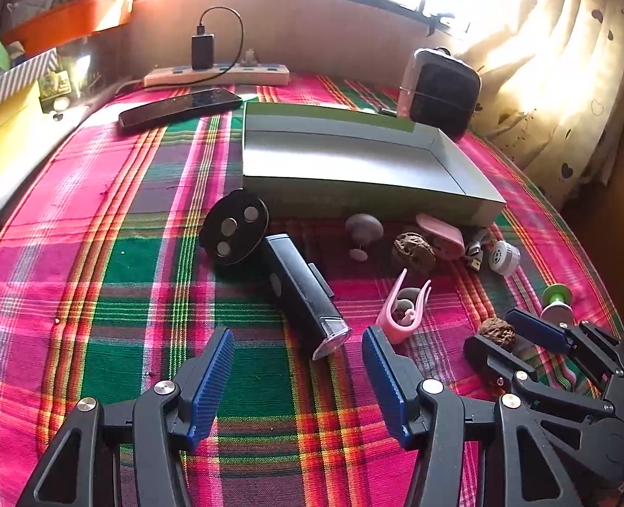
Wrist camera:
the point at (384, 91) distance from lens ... 531 mm
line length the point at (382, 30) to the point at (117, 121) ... 559 mm
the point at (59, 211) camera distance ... 166 mm
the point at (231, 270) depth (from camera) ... 164 mm
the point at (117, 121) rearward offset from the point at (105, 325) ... 151 mm
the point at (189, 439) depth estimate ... 58 mm
